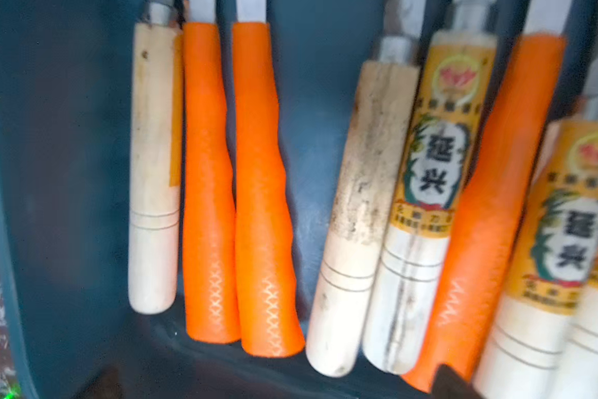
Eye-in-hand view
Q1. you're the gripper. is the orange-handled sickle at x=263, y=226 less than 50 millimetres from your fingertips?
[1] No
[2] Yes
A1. 1

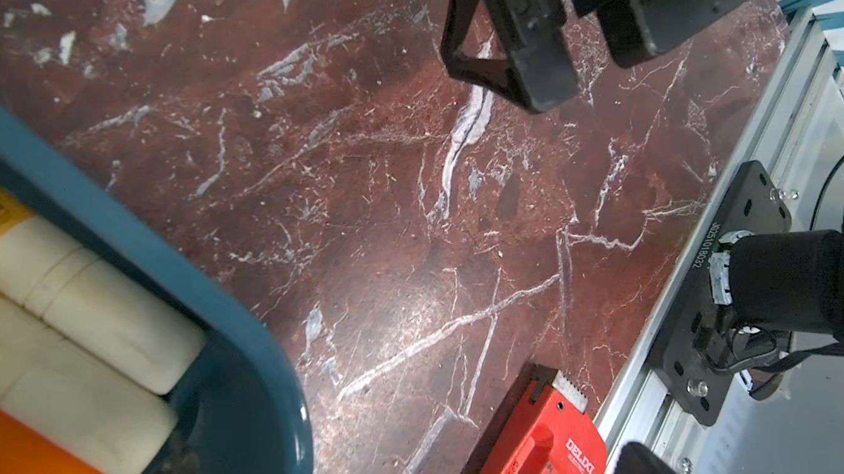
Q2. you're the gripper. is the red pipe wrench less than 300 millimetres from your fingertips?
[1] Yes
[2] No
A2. 1

